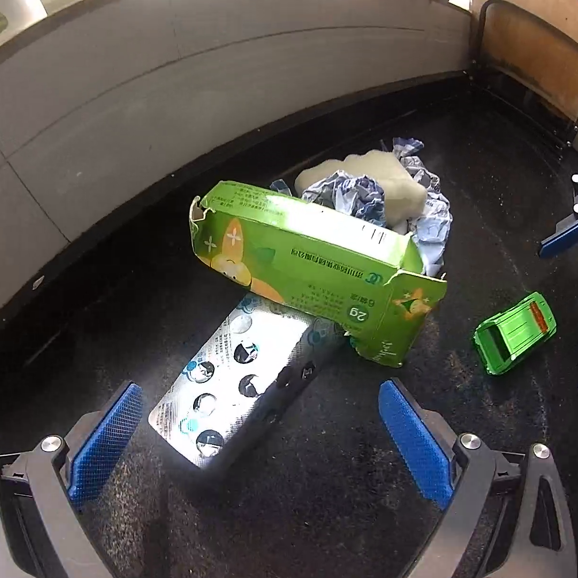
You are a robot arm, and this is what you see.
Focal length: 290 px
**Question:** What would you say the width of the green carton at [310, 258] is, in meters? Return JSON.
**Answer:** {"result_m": 0.048}

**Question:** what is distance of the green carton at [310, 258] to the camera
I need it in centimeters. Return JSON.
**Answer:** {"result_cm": 11.9}

